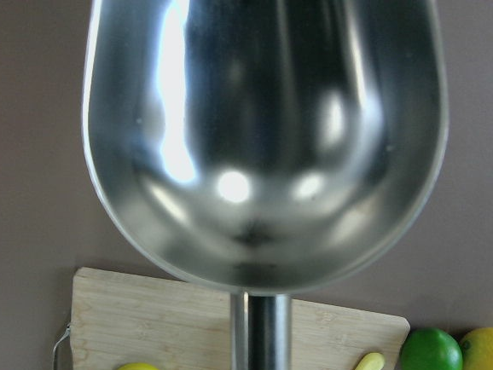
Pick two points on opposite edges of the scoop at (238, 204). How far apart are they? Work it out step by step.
Physical size ≈ 8.5 cm
Opposite edges: (103, 204), (423, 204)
Size in the image = 423 - 103 = 320 px
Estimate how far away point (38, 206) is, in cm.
36.3
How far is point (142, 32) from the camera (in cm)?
11.0
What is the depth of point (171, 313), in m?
0.382
